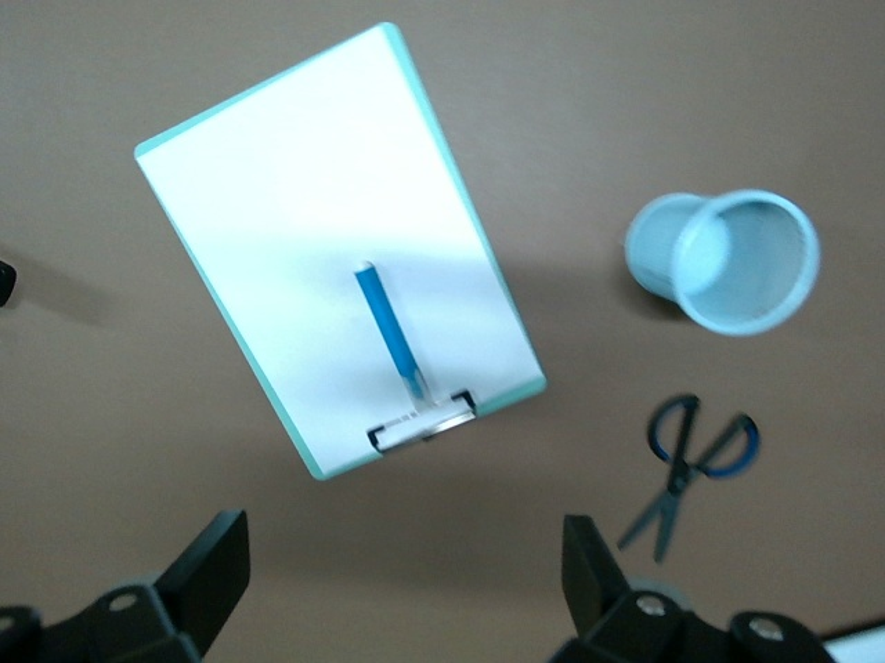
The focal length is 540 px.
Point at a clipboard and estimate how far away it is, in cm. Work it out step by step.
Position in the image: (277, 247)
Edge pixels: (262, 83), (431, 434)
Size in pixels = √((431 − 262)² + (434 − 83)²) = 390 px
Real size ≈ 30.5 cm
Depth = focal length × real size / size in pixels = 540 × 30.5 / 390 = 42.2 cm
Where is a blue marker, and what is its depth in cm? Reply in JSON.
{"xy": [390, 339], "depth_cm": 43.0}
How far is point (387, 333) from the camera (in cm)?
42.9
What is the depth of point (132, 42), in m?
0.388
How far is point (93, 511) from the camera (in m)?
0.484
